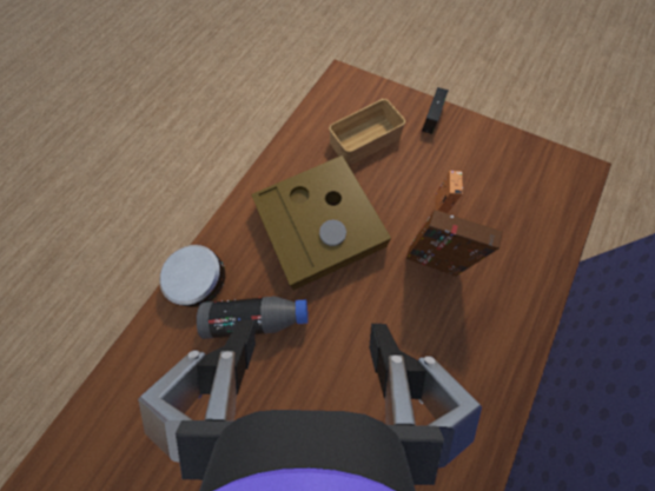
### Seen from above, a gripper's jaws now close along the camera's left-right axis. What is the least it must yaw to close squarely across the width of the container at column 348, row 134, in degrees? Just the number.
65

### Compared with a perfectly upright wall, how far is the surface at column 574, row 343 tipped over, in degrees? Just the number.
0

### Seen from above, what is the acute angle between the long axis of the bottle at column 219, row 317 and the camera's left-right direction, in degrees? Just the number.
5

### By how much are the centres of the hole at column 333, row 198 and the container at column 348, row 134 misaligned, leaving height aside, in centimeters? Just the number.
14

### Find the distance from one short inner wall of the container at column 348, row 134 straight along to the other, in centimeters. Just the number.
11

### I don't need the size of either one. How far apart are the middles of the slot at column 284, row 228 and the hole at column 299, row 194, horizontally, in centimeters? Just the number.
6

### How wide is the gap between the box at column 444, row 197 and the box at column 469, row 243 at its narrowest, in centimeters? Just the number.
6

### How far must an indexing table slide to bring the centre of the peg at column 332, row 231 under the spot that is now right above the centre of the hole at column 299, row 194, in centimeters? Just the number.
8

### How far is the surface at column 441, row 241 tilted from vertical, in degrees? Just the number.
0

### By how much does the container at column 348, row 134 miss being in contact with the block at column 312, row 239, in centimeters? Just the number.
1

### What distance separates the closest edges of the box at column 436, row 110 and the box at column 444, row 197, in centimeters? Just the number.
12

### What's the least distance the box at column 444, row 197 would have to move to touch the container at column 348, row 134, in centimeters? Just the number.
12

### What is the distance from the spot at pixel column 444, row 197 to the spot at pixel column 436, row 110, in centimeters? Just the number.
17

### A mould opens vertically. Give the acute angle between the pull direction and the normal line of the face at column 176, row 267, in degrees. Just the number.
0

